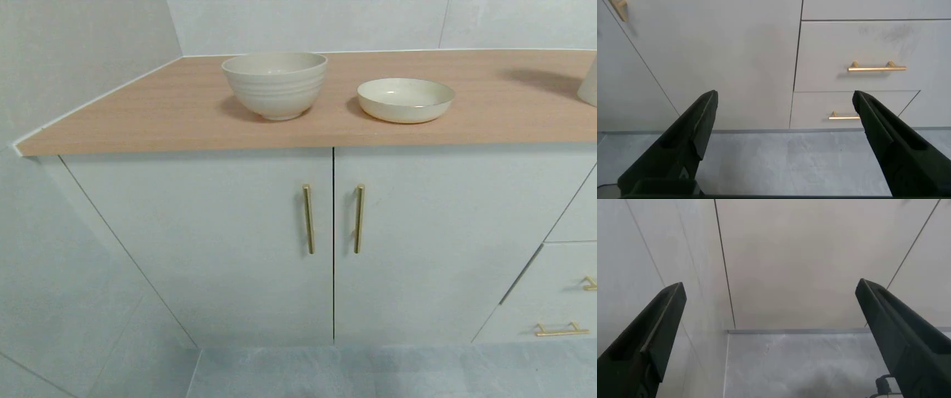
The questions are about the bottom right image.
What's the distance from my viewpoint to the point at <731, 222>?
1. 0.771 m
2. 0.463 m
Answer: 2.
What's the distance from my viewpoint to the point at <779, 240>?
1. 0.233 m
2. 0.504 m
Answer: 2.
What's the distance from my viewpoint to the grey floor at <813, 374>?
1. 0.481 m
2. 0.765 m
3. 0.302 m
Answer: 2.
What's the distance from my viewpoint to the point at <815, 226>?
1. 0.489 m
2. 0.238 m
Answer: 1.
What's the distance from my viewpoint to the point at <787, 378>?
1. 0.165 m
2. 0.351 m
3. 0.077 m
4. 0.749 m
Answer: 4.
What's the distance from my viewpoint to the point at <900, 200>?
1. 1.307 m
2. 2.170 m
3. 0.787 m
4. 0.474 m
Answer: 4.
